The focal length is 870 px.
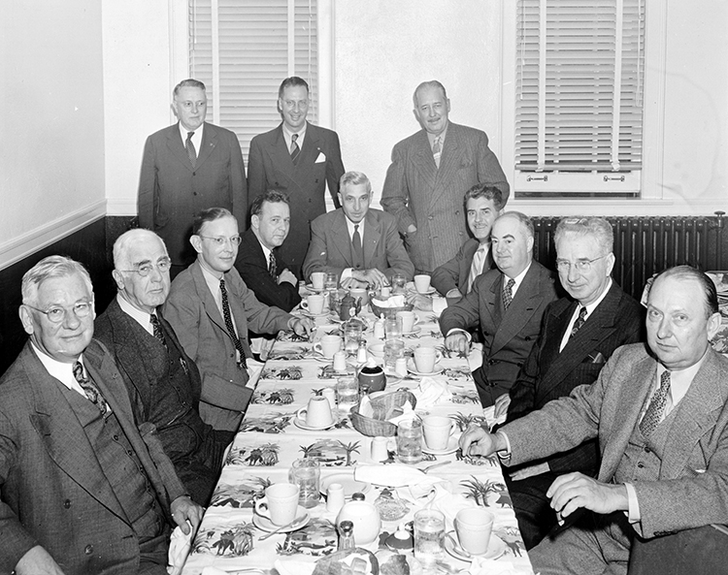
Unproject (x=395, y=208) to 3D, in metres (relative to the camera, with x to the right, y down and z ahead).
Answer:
(0.25, -0.61, 6.80)

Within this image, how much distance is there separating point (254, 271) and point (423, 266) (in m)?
1.79

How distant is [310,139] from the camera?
267 inches

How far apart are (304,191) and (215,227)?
2502mm

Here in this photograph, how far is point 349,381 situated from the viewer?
333 cm

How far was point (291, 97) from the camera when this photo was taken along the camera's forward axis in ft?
21.7

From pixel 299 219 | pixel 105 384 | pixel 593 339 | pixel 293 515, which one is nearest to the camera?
pixel 293 515

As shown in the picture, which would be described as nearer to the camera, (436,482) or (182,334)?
(436,482)

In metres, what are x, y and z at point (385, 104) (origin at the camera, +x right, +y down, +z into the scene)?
(0.19, -1.57, 7.46)

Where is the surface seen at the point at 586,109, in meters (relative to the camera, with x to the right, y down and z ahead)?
(1.91, -1.53, 7.46)

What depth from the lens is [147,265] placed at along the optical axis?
350 cm

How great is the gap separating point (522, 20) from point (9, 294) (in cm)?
469

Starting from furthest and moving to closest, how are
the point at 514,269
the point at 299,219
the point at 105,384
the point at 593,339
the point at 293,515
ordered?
1. the point at 299,219
2. the point at 514,269
3. the point at 593,339
4. the point at 105,384
5. the point at 293,515

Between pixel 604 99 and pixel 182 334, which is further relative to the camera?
pixel 604 99

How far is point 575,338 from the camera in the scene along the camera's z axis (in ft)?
11.9

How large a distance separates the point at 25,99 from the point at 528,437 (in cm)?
418

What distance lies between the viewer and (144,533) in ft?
9.31

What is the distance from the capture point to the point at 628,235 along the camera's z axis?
7414mm

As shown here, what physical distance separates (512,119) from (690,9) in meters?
1.73

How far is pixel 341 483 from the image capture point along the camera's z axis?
8.46 feet

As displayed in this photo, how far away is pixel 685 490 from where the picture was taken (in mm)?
2428

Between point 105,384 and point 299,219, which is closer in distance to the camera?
point 105,384

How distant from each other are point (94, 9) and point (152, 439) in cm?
524
